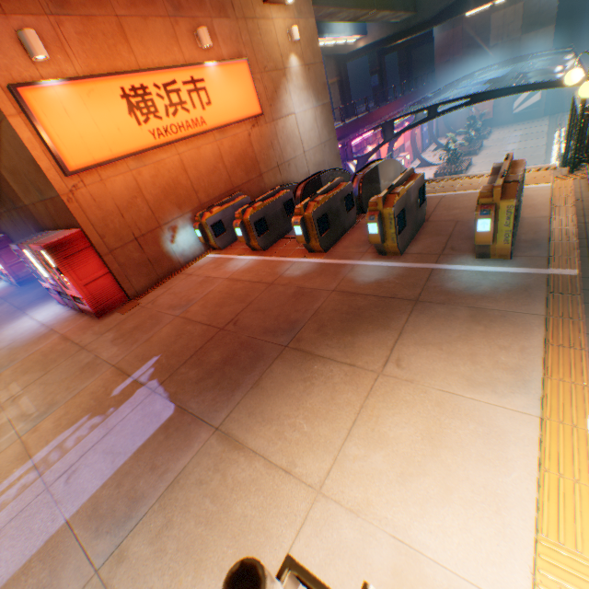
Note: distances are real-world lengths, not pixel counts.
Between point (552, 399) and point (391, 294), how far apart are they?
245cm

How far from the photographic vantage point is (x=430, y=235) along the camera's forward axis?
6172 mm

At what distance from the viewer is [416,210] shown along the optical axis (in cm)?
624

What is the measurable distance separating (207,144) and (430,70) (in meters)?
66.3

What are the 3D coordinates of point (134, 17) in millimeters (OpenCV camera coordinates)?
(-3842, -6676, 7086)

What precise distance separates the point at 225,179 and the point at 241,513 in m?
9.22

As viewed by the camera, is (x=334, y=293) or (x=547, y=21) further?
(x=547, y=21)

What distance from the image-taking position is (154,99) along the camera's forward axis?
746 cm

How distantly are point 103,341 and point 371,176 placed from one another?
781cm

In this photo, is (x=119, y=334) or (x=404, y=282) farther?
(x=119, y=334)

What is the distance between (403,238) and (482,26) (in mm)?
47246

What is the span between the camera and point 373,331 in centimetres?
423

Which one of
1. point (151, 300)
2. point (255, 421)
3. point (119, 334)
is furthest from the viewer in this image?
point (151, 300)

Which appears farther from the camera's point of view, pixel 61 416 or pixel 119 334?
pixel 119 334

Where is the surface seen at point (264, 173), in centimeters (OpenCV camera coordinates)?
(-112, -453, 1102)

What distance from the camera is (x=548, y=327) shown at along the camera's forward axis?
345 cm

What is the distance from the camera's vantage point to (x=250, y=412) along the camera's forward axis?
3645mm

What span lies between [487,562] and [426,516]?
1.38 feet

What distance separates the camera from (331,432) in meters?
3.13

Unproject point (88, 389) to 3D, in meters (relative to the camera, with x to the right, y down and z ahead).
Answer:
(-3.49, 1.62, 5.00)

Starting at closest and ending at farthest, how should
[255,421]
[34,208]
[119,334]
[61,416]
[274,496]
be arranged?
[274,496]
[255,421]
[61,416]
[119,334]
[34,208]

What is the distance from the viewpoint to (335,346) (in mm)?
4195

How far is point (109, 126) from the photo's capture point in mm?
6758
